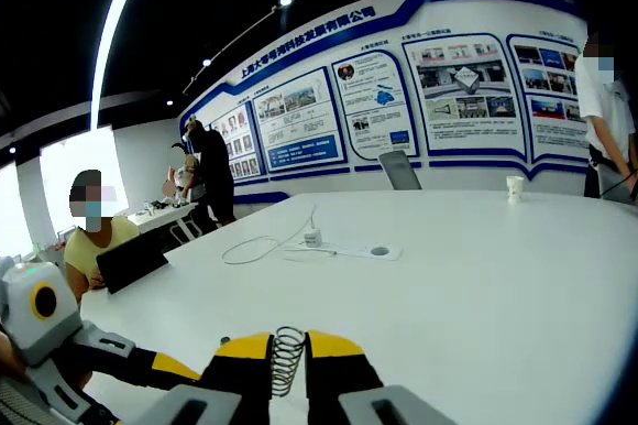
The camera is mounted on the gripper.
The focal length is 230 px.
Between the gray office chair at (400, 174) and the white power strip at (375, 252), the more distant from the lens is the gray office chair.
